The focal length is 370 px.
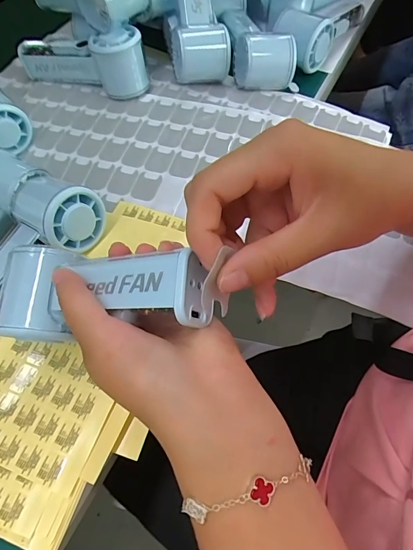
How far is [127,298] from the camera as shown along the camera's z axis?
0.19m

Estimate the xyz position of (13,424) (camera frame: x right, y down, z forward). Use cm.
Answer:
(-13.5, 10.5, 25.8)

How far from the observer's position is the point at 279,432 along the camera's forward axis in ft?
0.56

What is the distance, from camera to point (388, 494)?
0.28 meters

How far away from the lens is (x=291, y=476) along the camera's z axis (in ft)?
0.52

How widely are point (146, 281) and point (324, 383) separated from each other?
1.362 ft

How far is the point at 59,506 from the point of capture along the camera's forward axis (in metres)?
0.24

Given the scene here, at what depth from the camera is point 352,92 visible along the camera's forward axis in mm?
768

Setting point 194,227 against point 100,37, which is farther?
point 100,37

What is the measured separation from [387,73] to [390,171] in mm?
746

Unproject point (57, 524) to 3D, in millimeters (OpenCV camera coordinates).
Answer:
(-95, 159, 233)

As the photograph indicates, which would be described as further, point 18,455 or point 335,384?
point 335,384

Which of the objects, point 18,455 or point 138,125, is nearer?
point 18,455

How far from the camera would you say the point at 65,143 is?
1.325 feet

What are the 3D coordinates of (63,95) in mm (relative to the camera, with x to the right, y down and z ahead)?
(-175, -220, 449)

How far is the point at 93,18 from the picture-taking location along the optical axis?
1.291ft

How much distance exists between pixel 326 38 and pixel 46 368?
0.47 m

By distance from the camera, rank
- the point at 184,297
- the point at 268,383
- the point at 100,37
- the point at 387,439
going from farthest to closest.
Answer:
the point at 268,383 → the point at 100,37 → the point at 387,439 → the point at 184,297

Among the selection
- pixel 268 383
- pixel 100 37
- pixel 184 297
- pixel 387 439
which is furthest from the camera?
pixel 268 383

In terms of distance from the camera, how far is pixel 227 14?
19.34 inches

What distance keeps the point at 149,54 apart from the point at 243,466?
1.723 feet

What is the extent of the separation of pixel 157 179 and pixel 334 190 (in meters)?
0.24

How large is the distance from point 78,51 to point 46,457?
417 mm
